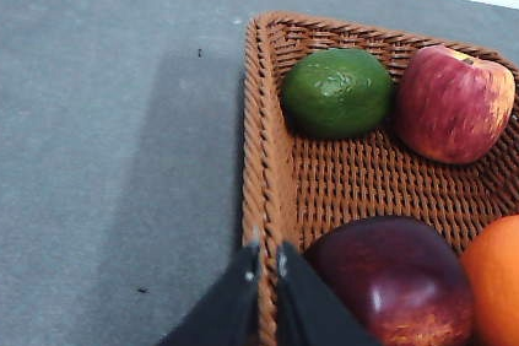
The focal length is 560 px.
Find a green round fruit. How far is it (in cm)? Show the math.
Location: (338, 91)
Edge pixels: (282, 93), (393, 93)
Apparent span = 393 - 282 = 111 px
Physical span ~ 7.3 cm
Depth = focal length * physical span / apparent span = 560 * 7.3 / 111 = 36.8 cm
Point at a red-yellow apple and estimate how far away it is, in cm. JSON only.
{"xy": [454, 104], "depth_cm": 33.2}
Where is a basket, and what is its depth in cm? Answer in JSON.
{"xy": [356, 183], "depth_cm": 33.5}
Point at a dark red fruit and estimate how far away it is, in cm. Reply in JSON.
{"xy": [393, 288], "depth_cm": 19.4}
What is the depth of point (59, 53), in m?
0.419
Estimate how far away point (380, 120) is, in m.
0.362
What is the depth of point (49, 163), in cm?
31.4
